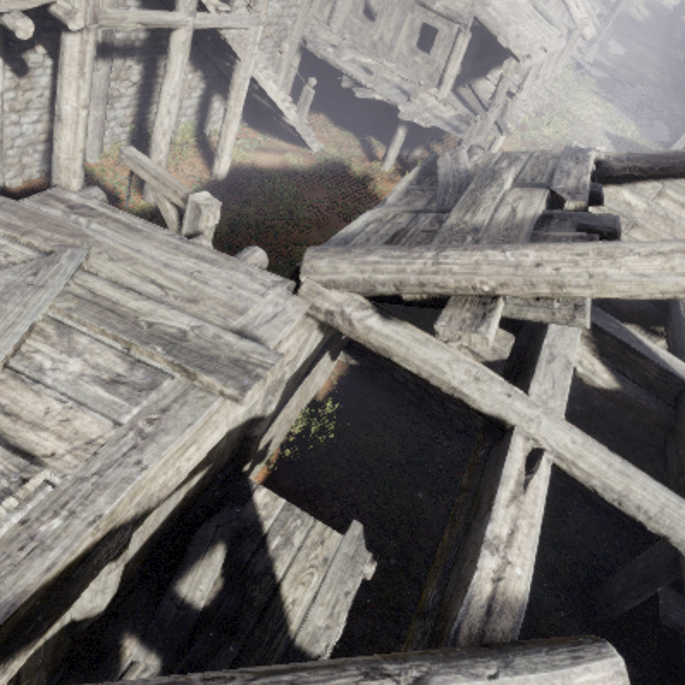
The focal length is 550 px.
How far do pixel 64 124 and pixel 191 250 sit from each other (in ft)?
23.4

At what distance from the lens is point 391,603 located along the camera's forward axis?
914 centimetres

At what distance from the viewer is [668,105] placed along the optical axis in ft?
134

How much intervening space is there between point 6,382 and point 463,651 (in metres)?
3.19

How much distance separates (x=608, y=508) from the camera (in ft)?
38.1

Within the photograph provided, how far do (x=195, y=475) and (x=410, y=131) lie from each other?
711 inches

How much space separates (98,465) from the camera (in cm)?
341

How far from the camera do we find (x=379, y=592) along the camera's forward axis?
906cm

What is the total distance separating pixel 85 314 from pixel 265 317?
4.36ft

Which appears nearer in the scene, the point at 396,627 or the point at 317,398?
the point at 396,627

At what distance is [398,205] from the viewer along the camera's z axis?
6622 mm

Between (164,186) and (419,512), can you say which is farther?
(419,512)

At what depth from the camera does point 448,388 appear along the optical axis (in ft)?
16.5

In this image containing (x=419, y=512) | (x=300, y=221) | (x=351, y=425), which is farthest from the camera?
(x=300, y=221)

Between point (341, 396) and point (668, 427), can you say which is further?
point (341, 396)

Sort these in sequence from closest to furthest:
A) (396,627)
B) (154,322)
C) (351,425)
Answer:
(154,322) < (396,627) < (351,425)

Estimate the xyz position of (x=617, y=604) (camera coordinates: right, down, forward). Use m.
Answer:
(4.84, 4.59, 9.64)

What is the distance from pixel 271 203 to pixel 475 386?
11825 mm

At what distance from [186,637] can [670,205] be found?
27.1 ft

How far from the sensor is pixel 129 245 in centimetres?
507

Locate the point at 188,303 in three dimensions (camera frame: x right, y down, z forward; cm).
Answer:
(-122, -32, 451)

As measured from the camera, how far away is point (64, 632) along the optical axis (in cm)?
454

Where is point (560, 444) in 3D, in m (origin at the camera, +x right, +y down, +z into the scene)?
(1.94, 0.90, 4.82)
